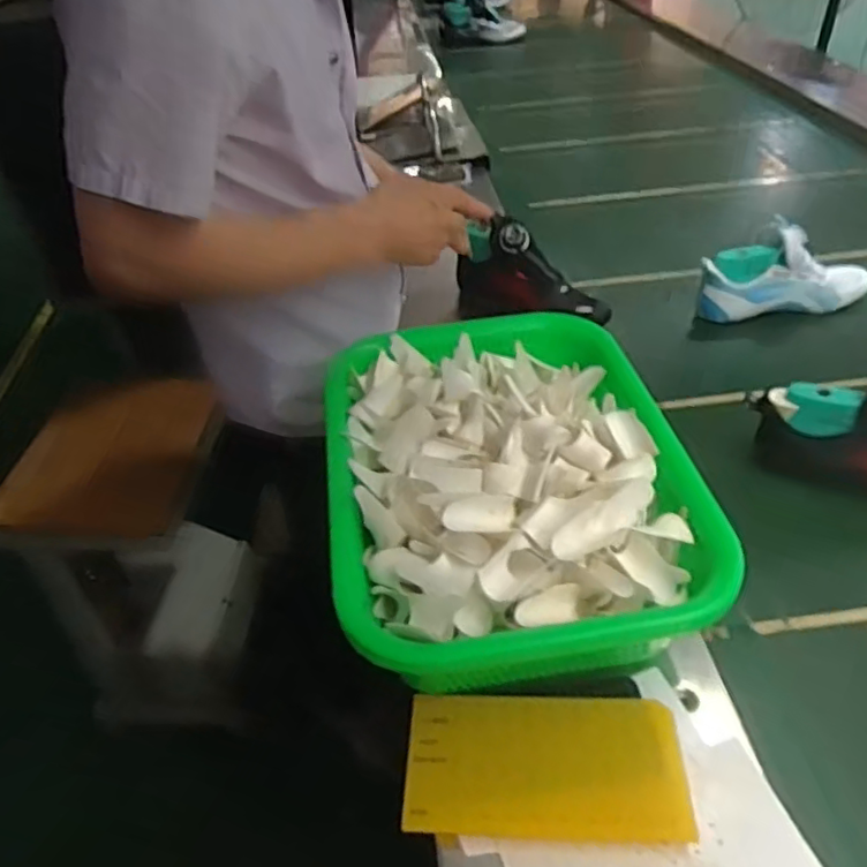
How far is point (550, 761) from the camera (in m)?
0.502
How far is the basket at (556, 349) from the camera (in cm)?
64.2
